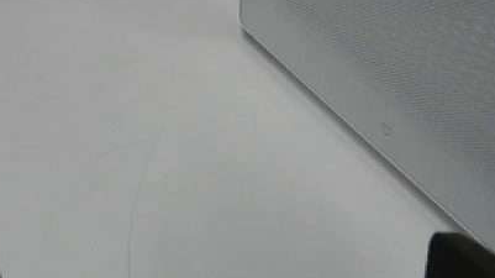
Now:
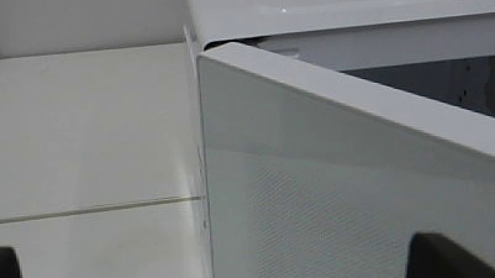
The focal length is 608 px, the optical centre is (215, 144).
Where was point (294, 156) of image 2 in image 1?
out of view
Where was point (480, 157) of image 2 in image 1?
out of view
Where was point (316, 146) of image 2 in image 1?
out of view
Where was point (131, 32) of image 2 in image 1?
out of view
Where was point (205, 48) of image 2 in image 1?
out of view
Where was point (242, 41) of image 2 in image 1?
out of view
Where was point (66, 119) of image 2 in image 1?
out of view
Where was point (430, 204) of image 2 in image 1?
out of view
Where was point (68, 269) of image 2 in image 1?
out of view
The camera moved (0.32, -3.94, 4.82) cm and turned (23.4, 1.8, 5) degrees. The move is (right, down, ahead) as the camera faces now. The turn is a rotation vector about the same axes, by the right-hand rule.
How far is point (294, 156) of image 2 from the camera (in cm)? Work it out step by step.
Same point in image 1: out of view, so can't triangulate
Estimated depth ≈ 34.8 cm
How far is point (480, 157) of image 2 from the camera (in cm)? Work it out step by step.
Same point in image 1: out of view, so can't triangulate
Estimated depth ≈ 25.3 cm
